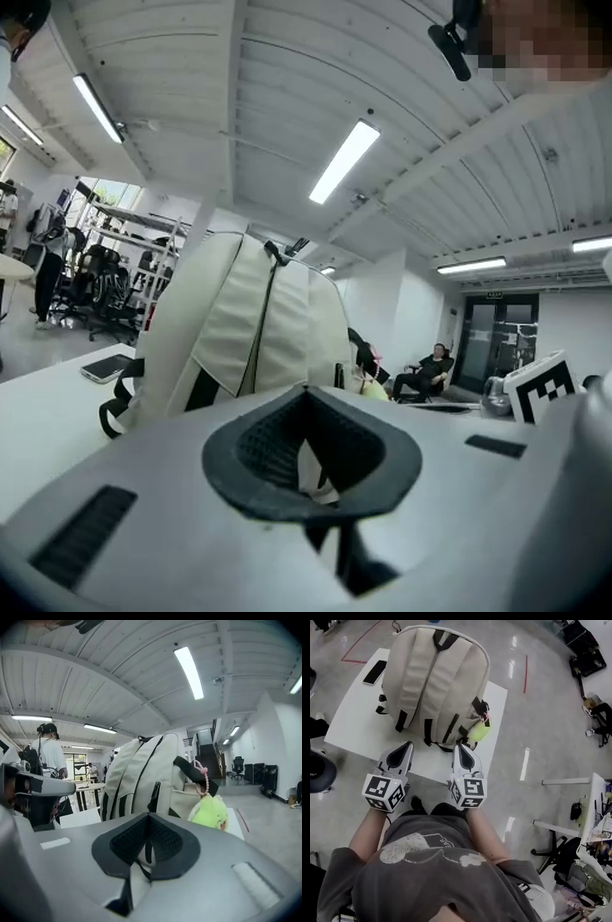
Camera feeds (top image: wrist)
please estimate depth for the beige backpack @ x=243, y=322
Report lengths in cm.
22.1 cm from the camera.
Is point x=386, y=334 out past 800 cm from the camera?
no
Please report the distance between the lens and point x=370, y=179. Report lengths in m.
It's roughly 1.934 m from the lens.
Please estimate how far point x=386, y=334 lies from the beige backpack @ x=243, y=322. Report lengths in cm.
roughly 339.9 cm
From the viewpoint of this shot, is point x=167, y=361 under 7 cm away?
no
